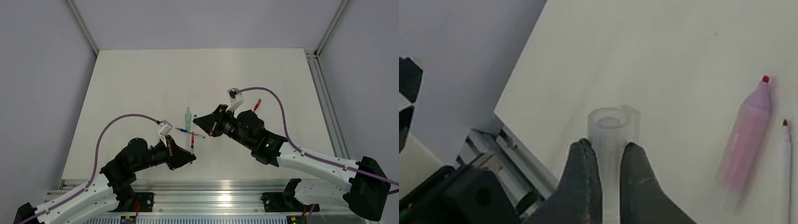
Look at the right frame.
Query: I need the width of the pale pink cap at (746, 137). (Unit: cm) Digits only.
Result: 2.5
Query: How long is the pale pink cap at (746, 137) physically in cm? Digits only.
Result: 8.9
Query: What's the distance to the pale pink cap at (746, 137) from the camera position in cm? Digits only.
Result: 40.1
